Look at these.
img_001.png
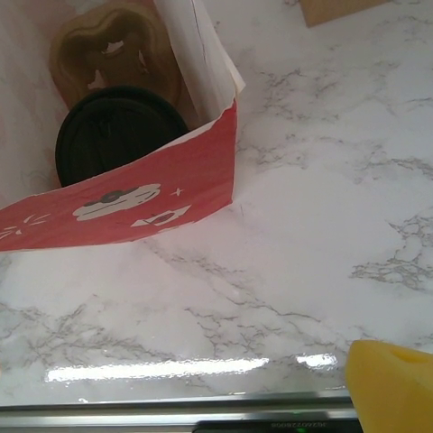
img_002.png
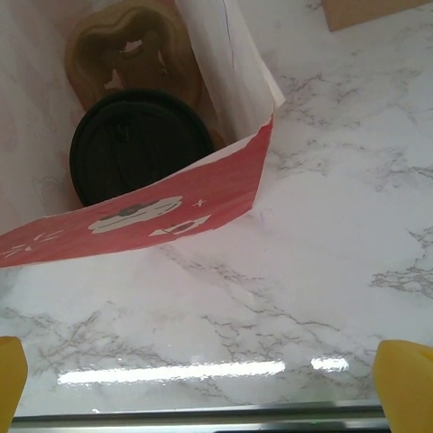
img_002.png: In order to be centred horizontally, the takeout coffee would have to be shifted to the right.
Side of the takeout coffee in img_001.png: left.
